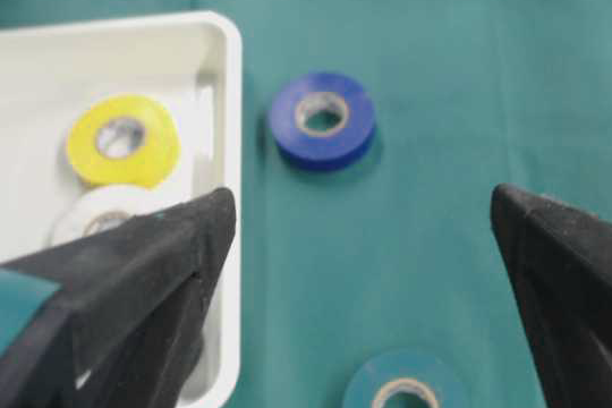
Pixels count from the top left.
The estimated width of the blue tape at pixel <333, 149> is 0.073 metres.
A straight line from the blue tape at pixel <333, 149> to the white tape roll at pixel <104, 207> would be 0.157 metres long.
